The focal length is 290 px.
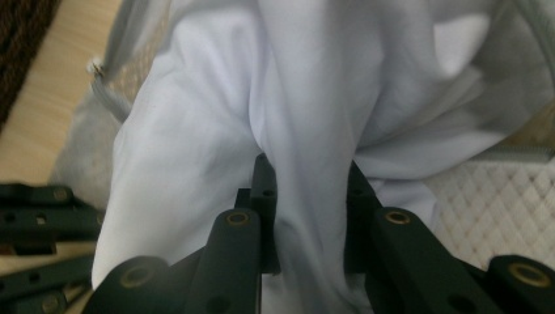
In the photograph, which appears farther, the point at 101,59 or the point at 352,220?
the point at 101,59

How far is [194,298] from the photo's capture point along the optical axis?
4.8 centimetres

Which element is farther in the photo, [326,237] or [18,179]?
[18,179]

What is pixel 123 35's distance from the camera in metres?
0.194

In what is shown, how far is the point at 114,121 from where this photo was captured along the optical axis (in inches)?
7.51

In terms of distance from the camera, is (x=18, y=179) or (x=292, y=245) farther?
(x=18, y=179)

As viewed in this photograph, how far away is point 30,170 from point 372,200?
23.9cm

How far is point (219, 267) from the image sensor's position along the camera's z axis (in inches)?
2.13

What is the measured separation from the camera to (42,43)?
215 mm

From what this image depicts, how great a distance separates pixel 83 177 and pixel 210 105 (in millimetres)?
129

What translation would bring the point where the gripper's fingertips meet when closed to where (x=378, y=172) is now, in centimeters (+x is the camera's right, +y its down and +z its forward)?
(3.3, 0.0, 0.3)

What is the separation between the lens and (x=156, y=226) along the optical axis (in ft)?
0.342

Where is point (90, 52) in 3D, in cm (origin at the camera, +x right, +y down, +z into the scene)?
(-13.5, -7.5, 20.4)

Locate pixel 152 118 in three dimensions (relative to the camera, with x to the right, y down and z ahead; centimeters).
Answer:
(-5.3, -1.6, 12.1)

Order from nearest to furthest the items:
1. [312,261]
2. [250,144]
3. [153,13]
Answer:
1. [312,261]
2. [250,144]
3. [153,13]

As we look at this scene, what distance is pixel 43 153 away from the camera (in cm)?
20.3

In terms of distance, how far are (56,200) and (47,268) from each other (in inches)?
1.29

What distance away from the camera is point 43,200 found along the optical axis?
0.449ft

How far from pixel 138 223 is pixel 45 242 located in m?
0.073

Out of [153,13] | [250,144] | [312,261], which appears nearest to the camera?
[312,261]

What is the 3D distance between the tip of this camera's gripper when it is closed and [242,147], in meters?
0.025

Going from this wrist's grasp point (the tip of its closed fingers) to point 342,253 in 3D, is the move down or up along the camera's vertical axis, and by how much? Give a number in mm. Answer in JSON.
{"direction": "down", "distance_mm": 20}

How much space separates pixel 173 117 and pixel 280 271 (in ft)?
0.253

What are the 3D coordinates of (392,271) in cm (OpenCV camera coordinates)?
(2.5, 2.5, 6.1)

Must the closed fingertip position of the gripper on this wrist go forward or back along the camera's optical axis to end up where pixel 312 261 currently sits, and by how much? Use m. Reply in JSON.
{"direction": "back", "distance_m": 0.036}

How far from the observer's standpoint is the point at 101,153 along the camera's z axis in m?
0.190

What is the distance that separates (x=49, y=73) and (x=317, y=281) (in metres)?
0.244
